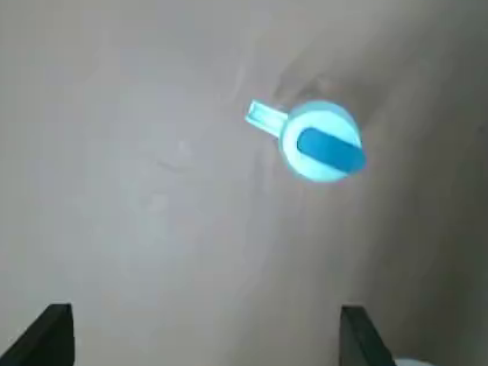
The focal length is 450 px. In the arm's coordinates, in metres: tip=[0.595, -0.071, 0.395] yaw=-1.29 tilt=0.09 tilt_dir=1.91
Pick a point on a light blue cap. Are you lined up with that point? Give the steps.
Light blue cap: pixel (324, 140)
Where the gripper would land: (263, 165)
Error right in the image ≈ 0.055 m
Error up in the image ≈ 0.044 m
Image right, in the arm's axes = (cos(yaw), sin(yaw)) = (cos(-1.29), sin(-1.29)) = (0.277, -0.961)
Image up, in the arm's axes = (-sin(yaw), cos(yaw)) = (0.961, 0.277)
Move = error right × image right + error up × image up = 0.055 × (0.277, -0.961) + 0.044 × (0.961, 0.277) = (0.058, -0.041) m
Target = tip + move = (0.595, -0.071) + (0.058, -0.041) = (0.653, -0.112) m
Length of the move = √(0.058² + (-0.041)²) = 0.071 m
Lined up (within 0.02 m)? 0.071 ≥ 0.02, so no
